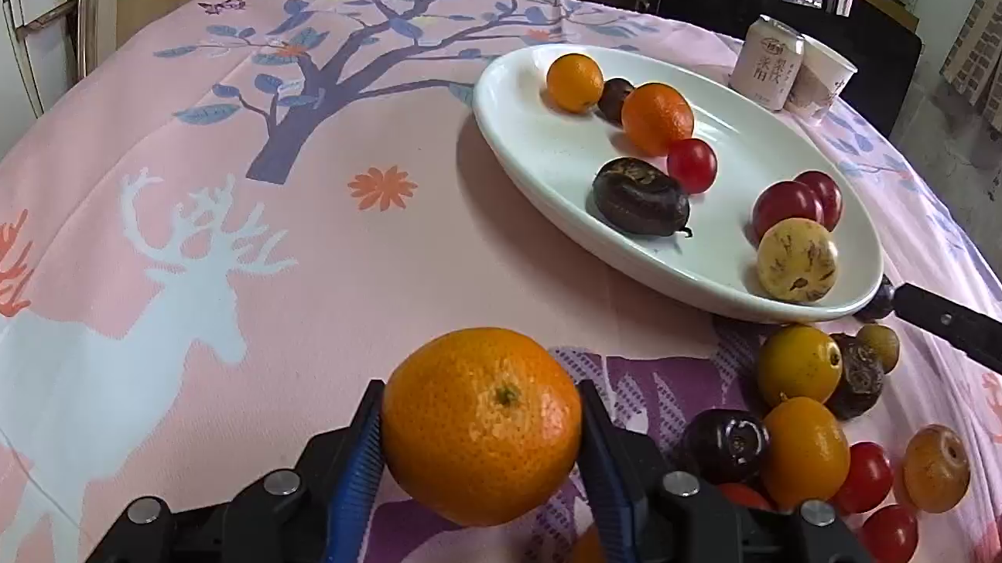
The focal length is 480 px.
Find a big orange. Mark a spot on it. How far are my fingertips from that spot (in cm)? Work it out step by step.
Where the fingertips would meet: at (478, 400), depth ≈ 13.1 cm
Big orange: at (480, 410), depth ≈ 9.1 cm
Ahead = object depth − fingertip depth = 9.1 − 13.1 = -4.0 cm
Right of the fingertips ≈ 0.0 cm
Down from the fingertips ≈ -0.8 cm
Distance = √(ahead² + right² + down²) = √((-4.0)² + 0.0² + (-0.8)²) = 4.1 cm
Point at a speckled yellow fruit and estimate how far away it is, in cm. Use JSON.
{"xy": [798, 361], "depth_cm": 14.4}
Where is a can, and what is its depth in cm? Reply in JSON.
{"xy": [772, 50], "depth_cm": 35.8}
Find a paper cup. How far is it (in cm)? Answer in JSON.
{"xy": [824, 75], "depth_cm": 35.7}
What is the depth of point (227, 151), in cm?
22.7
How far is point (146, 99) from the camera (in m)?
0.250
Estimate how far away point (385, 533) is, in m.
0.119
